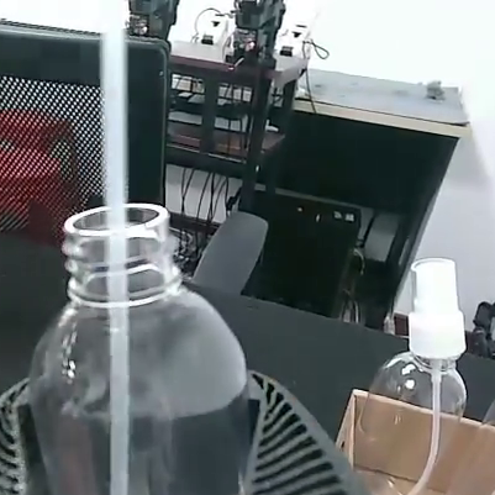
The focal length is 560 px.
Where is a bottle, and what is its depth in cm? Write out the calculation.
Location: (180, 445)
Edges: (30, 399), (248, 396)
Size in pixels = √((248 - 30)² + (399 - 396)²) = 218 px
True size ≈ 4.4 cm
Depth = focal length · true size / size in pixels = 560 · 4.4 / 218 = 11.3 cm
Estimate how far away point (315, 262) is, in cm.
173.8
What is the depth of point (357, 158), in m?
1.649
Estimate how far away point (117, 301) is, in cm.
10.3
